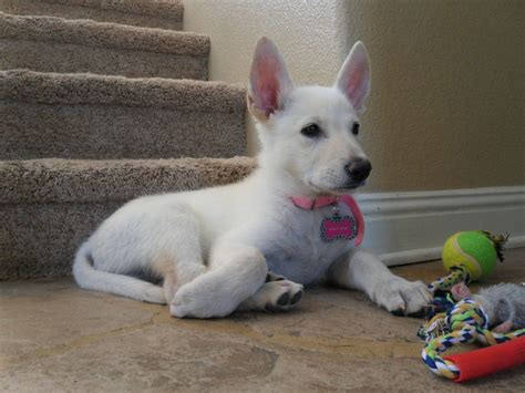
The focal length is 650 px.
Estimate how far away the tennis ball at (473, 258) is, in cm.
74.6
